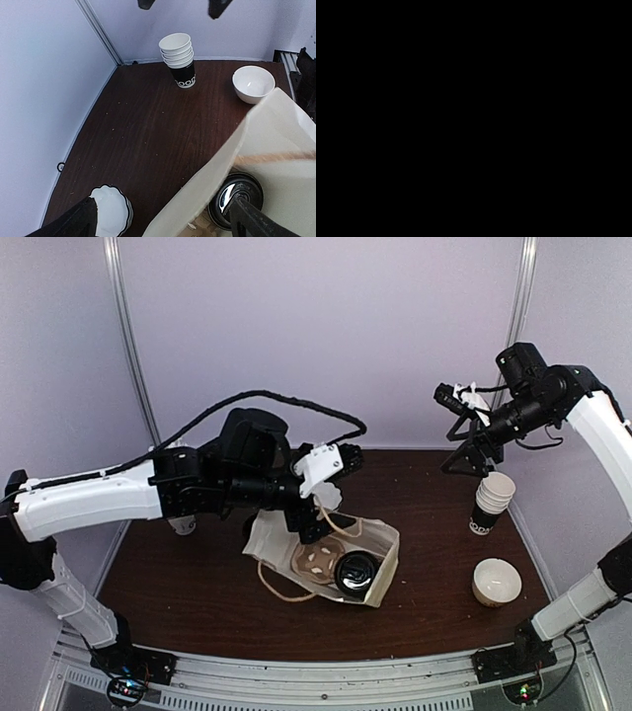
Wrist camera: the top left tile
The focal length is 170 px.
- How far does the surface at (69, 79) lie from the point of view of this shot?
[A] 20.4 cm [B] 33.5 cm [C] 55.0 cm
- [C]
- depth from camera for the surface at (189, 31)
[A] 220.1 cm [B] 110.1 cm [C] 55.1 cm
- [C]
- Kindly provide the distance between the surface at (99, 187) and the surface at (189, 31).
[A] 31.8 cm [B] 59.6 cm
- [B]
- How far is the surface at (95, 189) away from the surface at (97, 99)?
[A] 19.9 cm [B] 39.3 cm
- [B]
- Could you estimate how far the surface at (128, 76) is from the camera?
[A] 103.9 cm [B] 66.3 cm [C] 255.8 cm [D] 163.0 cm
- [B]
